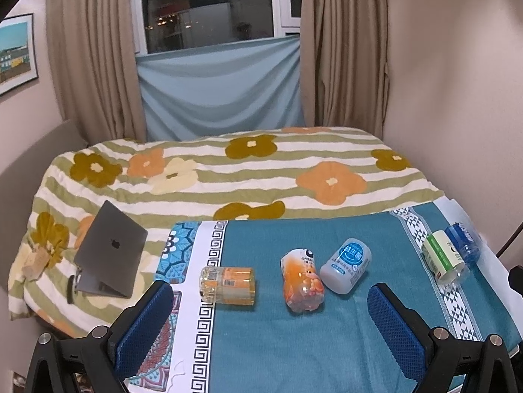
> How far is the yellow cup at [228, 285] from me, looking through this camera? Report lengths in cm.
31.7 cm
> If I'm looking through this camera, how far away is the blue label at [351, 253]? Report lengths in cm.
33.6 cm
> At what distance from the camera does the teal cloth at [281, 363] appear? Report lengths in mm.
276 mm
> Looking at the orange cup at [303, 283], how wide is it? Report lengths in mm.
53 mm
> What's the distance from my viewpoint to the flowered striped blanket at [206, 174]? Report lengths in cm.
97.3 cm
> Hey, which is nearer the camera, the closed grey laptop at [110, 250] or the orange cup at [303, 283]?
the orange cup
